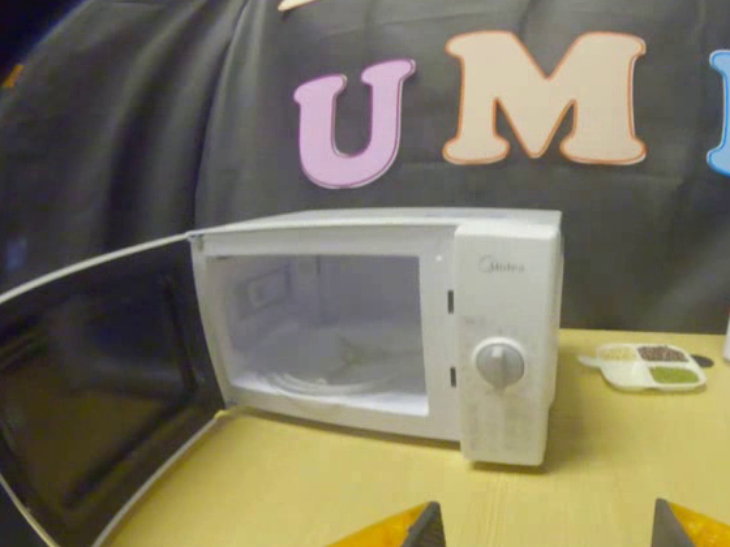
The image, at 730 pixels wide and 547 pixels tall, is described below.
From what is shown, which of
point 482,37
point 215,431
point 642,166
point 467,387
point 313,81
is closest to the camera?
point 467,387

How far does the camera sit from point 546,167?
0.683m

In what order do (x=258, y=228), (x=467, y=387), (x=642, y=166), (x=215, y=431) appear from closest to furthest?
1. (x=467, y=387)
2. (x=258, y=228)
3. (x=215, y=431)
4. (x=642, y=166)

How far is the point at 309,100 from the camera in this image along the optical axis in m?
0.844

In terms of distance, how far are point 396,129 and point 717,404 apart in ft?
2.557

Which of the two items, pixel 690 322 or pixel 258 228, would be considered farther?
pixel 690 322

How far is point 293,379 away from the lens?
515 mm

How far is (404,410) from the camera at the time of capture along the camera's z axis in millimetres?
428

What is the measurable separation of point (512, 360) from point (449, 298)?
89 millimetres

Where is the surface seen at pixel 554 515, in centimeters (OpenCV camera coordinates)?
(14.6, 23.9, 27.7)

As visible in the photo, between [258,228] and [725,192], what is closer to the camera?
[258,228]

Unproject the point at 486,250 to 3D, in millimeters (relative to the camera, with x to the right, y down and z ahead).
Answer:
(98, -22, 328)

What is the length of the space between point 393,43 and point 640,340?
853 millimetres

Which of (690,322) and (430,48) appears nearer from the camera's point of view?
(690,322)

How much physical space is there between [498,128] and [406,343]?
469mm

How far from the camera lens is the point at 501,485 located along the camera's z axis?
1.101 ft

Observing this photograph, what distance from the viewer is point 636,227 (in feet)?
2.059

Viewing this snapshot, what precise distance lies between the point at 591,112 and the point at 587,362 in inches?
20.10

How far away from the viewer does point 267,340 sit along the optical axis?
0.574 m

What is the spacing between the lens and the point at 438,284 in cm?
38.3

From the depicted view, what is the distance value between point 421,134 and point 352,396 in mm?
561

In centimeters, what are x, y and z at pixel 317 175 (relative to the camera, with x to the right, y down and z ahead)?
(-11.6, -23.2, 87.1)

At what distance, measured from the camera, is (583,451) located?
35.7cm
